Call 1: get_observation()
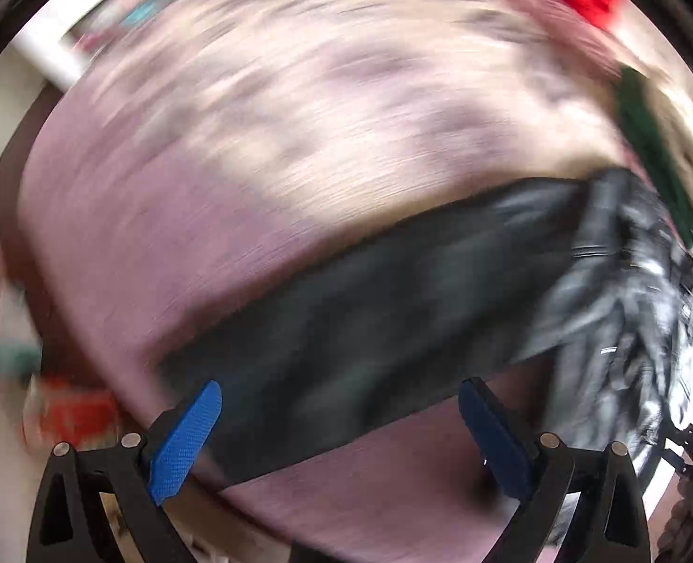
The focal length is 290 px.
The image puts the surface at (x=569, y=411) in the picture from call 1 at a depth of 18.3 centimeters.
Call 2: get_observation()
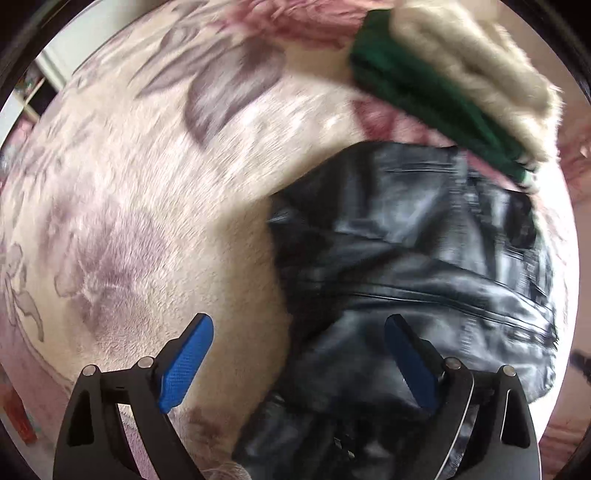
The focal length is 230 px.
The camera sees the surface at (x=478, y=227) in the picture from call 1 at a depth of 19.3 centimeters.
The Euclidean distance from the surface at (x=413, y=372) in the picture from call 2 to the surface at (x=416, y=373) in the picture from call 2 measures 0.2 centimeters.
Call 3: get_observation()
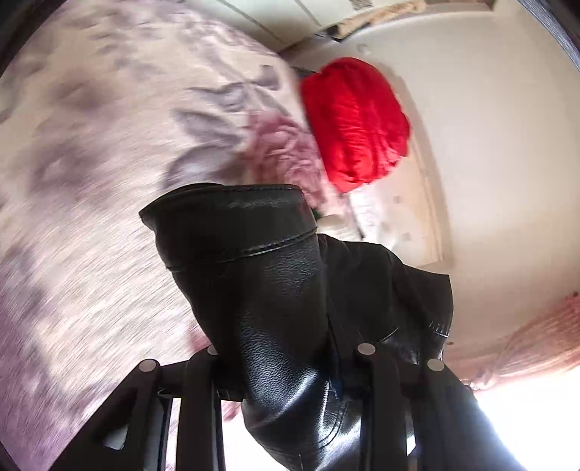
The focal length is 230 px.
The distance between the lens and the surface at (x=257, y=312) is 7.5 centimeters.
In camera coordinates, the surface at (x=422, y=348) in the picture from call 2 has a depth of 7.2 centimeters.
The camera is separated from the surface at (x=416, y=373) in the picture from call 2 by 6.8 centimeters.
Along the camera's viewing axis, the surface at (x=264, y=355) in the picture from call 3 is 7.4 centimeters out.
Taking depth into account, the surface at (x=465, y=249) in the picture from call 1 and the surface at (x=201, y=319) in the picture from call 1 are 21.1 centimeters apart.
